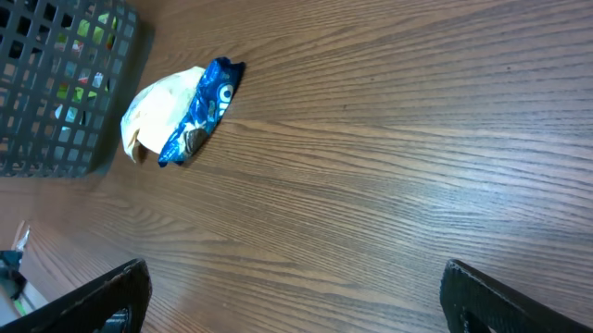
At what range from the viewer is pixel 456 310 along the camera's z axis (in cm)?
8.6

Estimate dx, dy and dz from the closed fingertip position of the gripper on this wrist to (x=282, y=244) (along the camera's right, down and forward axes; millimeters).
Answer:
(-13, 59, 261)

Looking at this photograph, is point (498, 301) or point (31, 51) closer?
point (498, 301)

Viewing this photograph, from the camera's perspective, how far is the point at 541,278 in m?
0.23

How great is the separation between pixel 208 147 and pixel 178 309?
24.1cm

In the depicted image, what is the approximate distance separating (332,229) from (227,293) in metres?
0.17

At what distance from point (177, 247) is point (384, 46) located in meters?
0.40

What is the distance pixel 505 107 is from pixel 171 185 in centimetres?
45.6

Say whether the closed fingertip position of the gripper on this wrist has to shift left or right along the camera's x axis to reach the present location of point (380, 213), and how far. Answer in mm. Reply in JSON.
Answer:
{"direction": "right", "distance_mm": 87}

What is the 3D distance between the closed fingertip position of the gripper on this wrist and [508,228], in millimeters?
228

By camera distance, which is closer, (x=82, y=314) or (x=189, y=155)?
(x=82, y=314)

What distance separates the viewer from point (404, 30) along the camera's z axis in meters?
0.32

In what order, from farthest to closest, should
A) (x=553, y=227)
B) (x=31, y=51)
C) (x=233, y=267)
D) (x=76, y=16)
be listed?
1. (x=76, y=16)
2. (x=31, y=51)
3. (x=233, y=267)
4. (x=553, y=227)

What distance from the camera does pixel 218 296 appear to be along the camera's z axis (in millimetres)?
396

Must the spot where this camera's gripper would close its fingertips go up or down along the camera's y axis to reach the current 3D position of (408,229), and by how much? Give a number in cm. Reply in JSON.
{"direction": "down", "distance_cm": 2.6}

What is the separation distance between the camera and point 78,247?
63.4 cm

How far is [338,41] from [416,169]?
184mm

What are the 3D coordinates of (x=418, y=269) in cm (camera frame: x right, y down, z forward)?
(11.3, 9.5, 27.2)

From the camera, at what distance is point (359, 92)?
0.34m

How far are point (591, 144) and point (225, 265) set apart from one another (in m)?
0.39

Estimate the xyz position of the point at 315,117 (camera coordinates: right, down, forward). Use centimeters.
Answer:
(2.6, -5.8, 36.2)

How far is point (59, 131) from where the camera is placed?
52.4cm

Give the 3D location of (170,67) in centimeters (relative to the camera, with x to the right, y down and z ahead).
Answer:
(-22.8, -18.3, 55.6)

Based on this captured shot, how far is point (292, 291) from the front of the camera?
1.107ft

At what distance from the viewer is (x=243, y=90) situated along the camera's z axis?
1.438ft

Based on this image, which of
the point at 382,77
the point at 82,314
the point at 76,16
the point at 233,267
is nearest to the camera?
the point at 82,314

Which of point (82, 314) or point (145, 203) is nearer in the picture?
point (82, 314)
